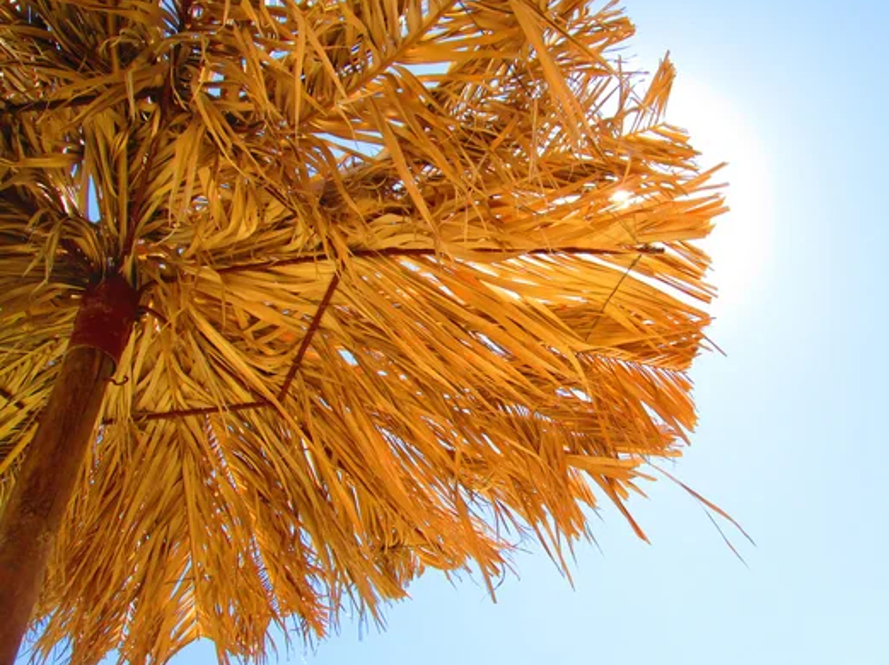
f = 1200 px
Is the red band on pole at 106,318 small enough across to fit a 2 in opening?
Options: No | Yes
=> No
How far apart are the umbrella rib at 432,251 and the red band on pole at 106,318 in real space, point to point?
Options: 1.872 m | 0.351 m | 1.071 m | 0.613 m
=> 0.613 m
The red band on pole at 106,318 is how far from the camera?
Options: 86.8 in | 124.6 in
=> 86.8 in
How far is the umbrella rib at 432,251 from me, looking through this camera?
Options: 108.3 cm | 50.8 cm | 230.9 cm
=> 230.9 cm
